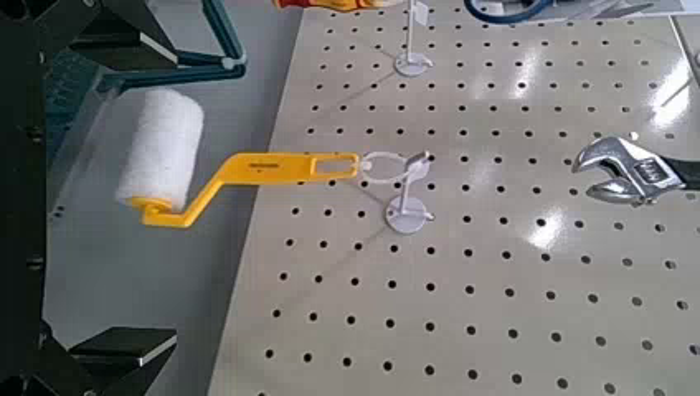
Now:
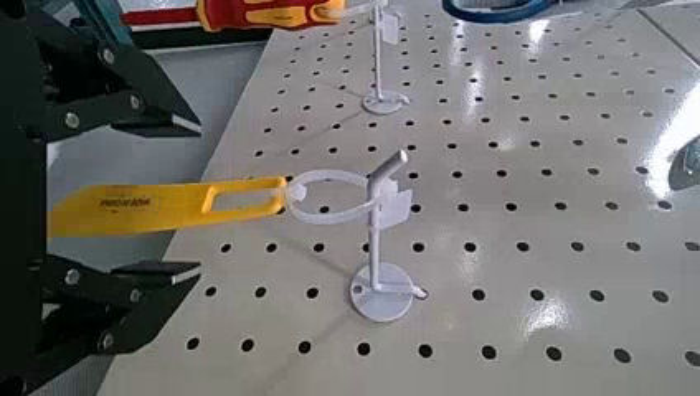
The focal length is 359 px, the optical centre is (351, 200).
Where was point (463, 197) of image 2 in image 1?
[465, 150]
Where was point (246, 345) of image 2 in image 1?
[323, 244]
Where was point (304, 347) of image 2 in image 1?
[358, 246]
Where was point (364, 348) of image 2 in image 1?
[394, 248]
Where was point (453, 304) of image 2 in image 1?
[450, 224]
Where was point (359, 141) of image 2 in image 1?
[391, 100]
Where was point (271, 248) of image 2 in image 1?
[332, 183]
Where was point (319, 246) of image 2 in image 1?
[364, 183]
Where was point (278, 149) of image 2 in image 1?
[329, 104]
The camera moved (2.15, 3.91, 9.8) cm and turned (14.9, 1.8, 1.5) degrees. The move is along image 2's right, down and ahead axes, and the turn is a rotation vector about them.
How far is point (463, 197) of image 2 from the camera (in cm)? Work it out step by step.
Match in image 1: (465, 150)
Lens distortion: small
With the camera's turn undone = (465, 150) rotated by (-14.9, -1.8, -1.5) degrees = (452, 241)
Shift in y = 241 - 197 = 44 px
Pixels from centre = 241 - 200 = 41 px
Depth = (focal length × move down - pixels from centre × move ahead) / shift = (359 × 3.91 - 41 × 9.8) / 44 = (1403.69 - 401.8) / 44 = 1001.89 / 44 = 22.8 cm
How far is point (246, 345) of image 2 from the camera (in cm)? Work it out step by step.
Match in image 1: (323, 244)
Lens distortion: small
With the camera's turn undone = (323, 244) rotated by (-14.9, -1.8, -1.5) degrees = (312, 345)
Shift in x = 312 - 246 = 66 px
Pixels from centre = 312 - 351 = -39 px
Depth = (focal length × move right - pixels from centre × move ahead) / shift = (359 × 2.15 - (-39) × 9.8) / 66 = (771.85 - (-382.2)) / 66 = 1154.05 / 66 = 17.5 cm
